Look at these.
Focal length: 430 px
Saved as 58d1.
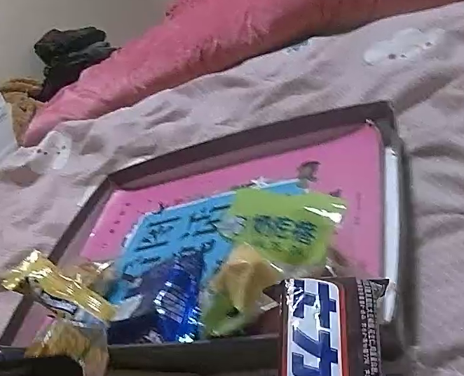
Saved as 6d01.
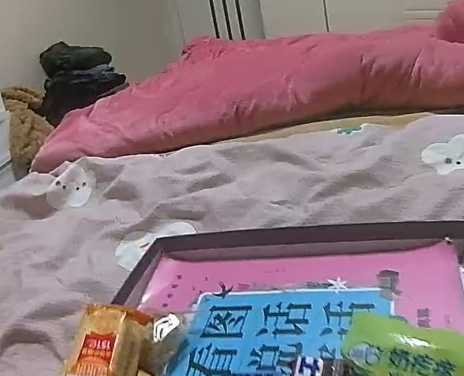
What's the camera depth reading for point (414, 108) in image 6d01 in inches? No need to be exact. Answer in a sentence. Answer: The range from the camera to point (414, 108) in image 6d01 is 29 in.
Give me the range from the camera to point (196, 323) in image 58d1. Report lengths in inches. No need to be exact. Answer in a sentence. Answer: Seen from the camera, point (196, 323) in image 58d1 lies at a depth of 9 in.
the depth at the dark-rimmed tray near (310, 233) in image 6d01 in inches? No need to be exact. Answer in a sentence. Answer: Measured from the camera, the dark-rimmed tray near (310, 233) in image 6d01 is 15 in away.
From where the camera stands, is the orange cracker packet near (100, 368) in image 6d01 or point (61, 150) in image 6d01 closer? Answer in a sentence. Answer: Comparing the orange cracker packet near (100, 368) in image 6d01 and point (61, 150) in image 6d01, the smaller distance from the camera belongs to the orange cracker packet near (100, 368) in image 6d01.
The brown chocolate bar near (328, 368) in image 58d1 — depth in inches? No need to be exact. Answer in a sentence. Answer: Looking through the camera, the brown chocolate bar near (328, 368) in image 58d1 is about 4 in away.
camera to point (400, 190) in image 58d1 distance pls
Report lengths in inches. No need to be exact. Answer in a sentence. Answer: Looking through the camera, point (400, 190) in image 58d1 is about 9 in away.
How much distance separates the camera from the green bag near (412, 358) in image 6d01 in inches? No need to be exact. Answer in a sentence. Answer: The photo places the green bag near (412, 358) in image 6d01 at a depth of 8 in.
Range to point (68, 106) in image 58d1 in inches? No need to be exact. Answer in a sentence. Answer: By my estimate, point (68, 106) in image 58d1 is 33 in from the camera.
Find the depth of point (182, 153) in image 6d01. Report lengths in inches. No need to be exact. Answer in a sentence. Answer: The depth of point (182, 153) in image 6d01 is 26 in.
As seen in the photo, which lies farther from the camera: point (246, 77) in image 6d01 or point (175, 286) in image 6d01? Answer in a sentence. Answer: Comparing point (175, 286) in image 6d01 and point (246, 77) in image 6d01, the more distant object is point (246, 77) in image 6d01.
